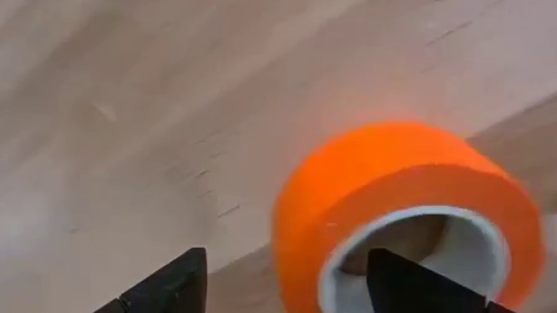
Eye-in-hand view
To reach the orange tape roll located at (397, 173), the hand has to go right.
